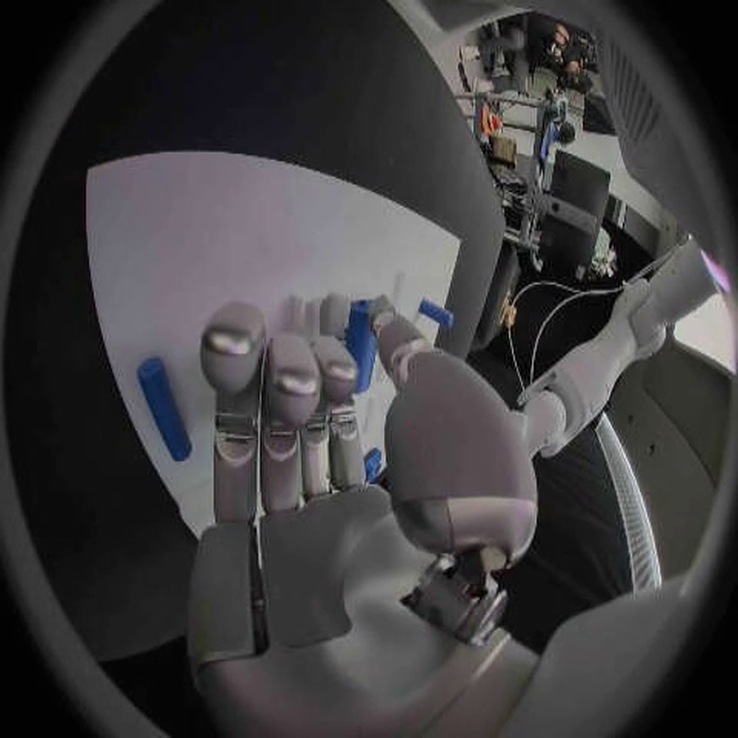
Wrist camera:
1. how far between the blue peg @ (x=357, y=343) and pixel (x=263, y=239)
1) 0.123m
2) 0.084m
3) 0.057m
2
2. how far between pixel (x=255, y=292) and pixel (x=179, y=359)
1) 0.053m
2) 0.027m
1
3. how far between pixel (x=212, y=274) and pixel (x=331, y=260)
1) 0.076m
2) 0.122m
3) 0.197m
1
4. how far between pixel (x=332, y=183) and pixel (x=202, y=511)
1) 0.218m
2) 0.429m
1
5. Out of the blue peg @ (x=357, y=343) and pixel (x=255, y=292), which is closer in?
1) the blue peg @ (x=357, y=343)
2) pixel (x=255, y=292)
2
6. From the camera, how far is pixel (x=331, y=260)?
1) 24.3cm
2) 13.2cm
2
